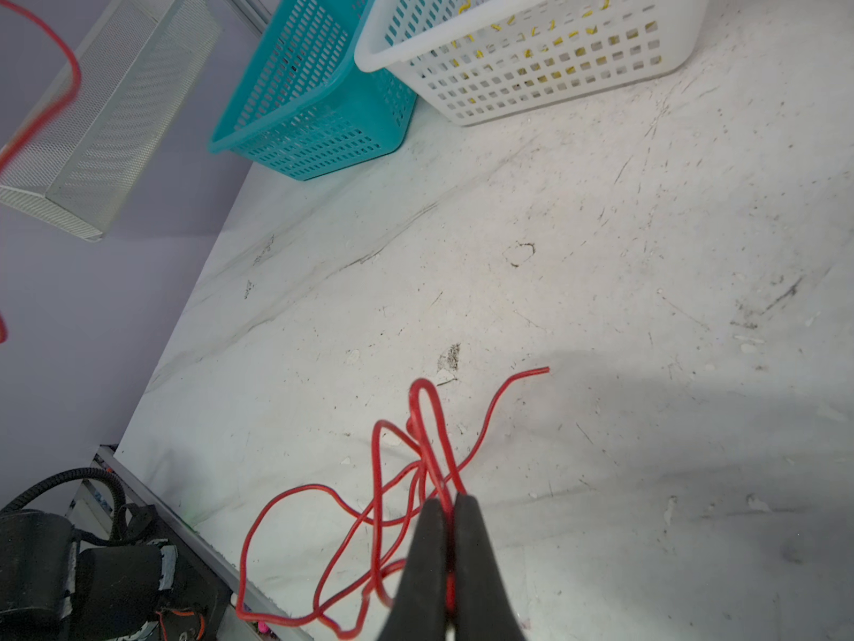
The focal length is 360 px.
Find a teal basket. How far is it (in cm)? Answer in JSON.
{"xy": [311, 117], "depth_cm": 35.0}
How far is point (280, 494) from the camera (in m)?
0.299
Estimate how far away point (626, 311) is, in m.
0.209
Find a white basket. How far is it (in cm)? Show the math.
Location: (501, 57)
Opposite edges: (356, 61), (683, 61)
Size in the image = 683 − 356 = 327 px
Real size ≈ 23.1 cm
Distance from the camera = focal length × real size ÷ size in the image = 360 × 23.1 ÷ 327 = 25.4 cm
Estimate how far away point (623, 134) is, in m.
0.255
